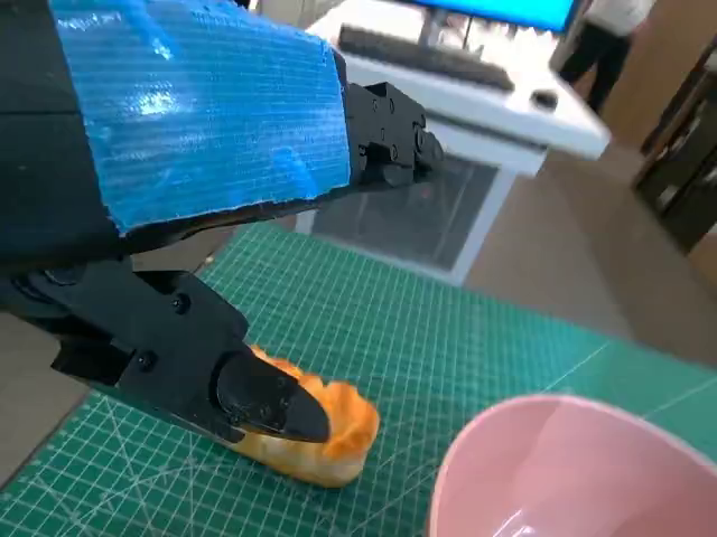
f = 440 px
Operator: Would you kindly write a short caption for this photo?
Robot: A robot gripper reaches towards a piece of bread beside a bowl on a gridded mat.
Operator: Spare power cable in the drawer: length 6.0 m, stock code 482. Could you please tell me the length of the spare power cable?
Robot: 6.0 m
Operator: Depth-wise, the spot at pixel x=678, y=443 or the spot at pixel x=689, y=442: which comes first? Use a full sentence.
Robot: Of the spot at pixel x=689, y=442 and the spot at pixel x=678, y=443, the one nearer the lens is the spot at pixel x=678, y=443.
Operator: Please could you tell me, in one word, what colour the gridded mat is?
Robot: Green
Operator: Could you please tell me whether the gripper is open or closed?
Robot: The gripper is open, with its two black fingers apart.
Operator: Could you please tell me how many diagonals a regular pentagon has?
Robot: A regular pentagon has five diagonals.
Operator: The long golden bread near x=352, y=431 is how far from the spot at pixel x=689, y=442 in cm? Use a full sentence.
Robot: Between the spot at pixel x=689, y=442 and the long golden bread near x=352, y=431, the distance is 32.5 cm.
